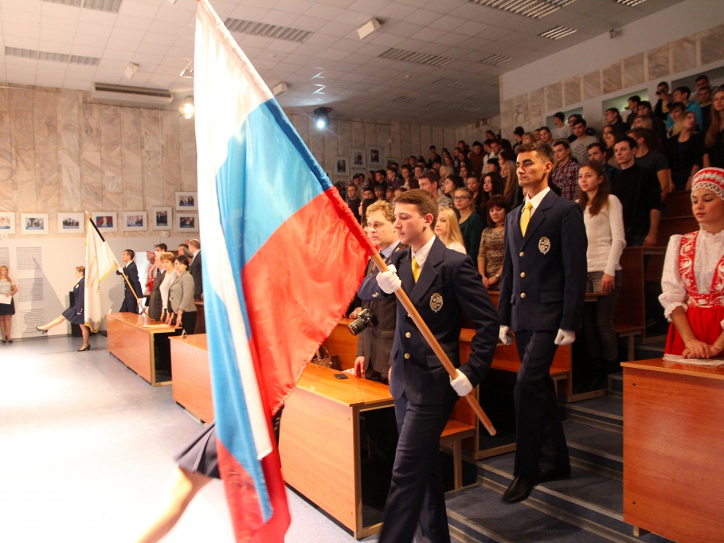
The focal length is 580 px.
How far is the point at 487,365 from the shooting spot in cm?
252

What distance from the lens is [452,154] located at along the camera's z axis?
16.7 meters

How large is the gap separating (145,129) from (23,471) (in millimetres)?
11303

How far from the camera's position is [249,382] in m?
1.83

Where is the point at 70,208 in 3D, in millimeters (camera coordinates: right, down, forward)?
(-6817, -1481, 13490)

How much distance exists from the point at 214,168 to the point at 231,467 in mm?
1025

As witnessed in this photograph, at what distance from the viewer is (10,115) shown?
42.3 ft

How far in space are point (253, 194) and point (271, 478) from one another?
3.16 feet

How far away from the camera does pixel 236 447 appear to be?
1.80m

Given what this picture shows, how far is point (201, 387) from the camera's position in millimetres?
5560

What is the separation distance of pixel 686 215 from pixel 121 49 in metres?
9.97

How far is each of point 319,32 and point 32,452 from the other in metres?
8.08

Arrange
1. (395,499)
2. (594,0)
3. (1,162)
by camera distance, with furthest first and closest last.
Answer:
(1,162)
(594,0)
(395,499)

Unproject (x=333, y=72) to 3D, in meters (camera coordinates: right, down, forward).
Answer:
(-0.62, -4.33, 12.50)

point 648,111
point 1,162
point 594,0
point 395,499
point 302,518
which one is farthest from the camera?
point 1,162

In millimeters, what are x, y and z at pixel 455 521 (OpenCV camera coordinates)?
(521, 1385, 3197)

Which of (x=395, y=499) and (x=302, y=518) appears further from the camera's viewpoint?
(x=302, y=518)

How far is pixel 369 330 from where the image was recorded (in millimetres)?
3609

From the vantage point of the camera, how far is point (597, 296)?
14.1 feet

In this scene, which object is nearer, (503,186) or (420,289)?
(420,289)

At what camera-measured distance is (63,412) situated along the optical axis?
6.27 m

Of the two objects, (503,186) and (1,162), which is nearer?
(503,186)

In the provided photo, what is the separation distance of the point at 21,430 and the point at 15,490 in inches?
68.6
